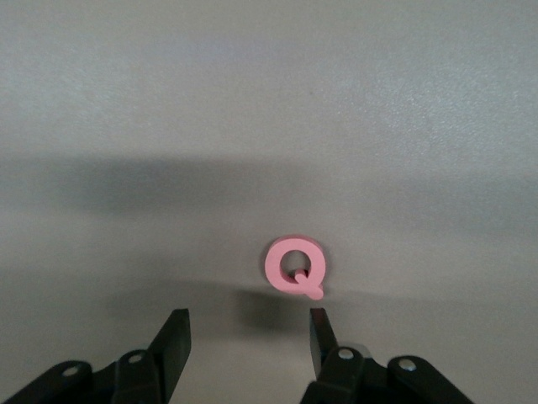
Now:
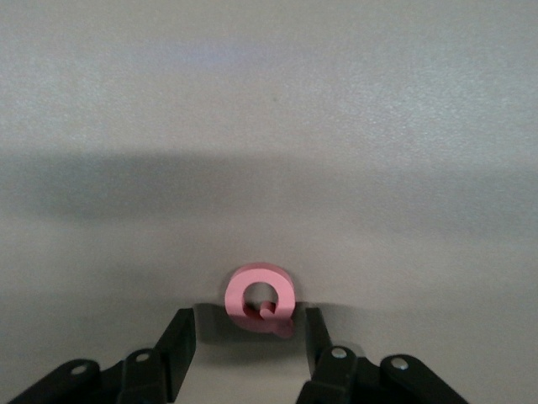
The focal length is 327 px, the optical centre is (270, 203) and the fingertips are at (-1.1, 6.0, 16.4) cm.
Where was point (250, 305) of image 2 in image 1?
[286, 271]
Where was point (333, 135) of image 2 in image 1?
[361, 124]
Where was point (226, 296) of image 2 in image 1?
[266, 262]
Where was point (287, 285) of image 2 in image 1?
[320, 256]
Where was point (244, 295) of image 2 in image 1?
[281, 262]
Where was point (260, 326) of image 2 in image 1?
[294, 288]
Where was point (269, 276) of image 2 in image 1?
[305, 246]
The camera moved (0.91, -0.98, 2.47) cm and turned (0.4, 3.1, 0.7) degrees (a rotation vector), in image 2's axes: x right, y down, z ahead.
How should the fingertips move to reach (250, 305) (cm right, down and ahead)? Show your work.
Same point in image 1: (286, 271)
Lens distortion: small
With the camera's turn undone = (286, 271) rotated by (-0.4, -3.1, -0.7) degrees = (269, 273)
Disparity in y = 273 - 305 = -32 px
Pixels from centre = 273 - 203 = 70 px
Depth = (focal length * move down - pixels from centre * move ahead) / disparity = (327 * (-0.98) - 70 * 2.47) / (-32) = (-320.46 - 172.9) / (-32) = -493.36 / (-32) = 15.4 cm
Right of the camera = (x - centre x) * depth / focal length = (250 - 270) * 15.4 / 327 = -0.9 cm
Down from the camera = (y - centre y) * depth / focal length = (305 - 203) * 15.4 / 327 = 4.8 cm
Offset = (right, down, depth) - fingertips = (-0.9, 4.8, 15.4) - (-1.1, 6.0, 16.4) = (0.2, -1.2, -1.0) cm
Between the fingers? maybe
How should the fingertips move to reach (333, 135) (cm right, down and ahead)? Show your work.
Same point in image 1: (361, 124)
Lens distortion: small
With the camera's turn undone = (361, 124) rotated by (-0.4, -3.1, -0.7) degrees = (341, 126)
Disparity in y = 126 - 135 = -9 px, too small to triangulate
Estimated depth: about 14.4 cm
Right of the camera = (x - centre x) * depth / focal length = (333 - 270) * 14.4 / 327 = 2.8 cm
Down from the camera = (y - centre y) * depth / focal length = (135 - 203) * 14.4 / 327 = -3.0 cm
Offset = (right, down, depth) - fingertips = (2.8, -3.0, 14.4) - (-1.1, 6.0, 16.4) = (3.9, -9.0, -2.0) cm
Between the fingers? no
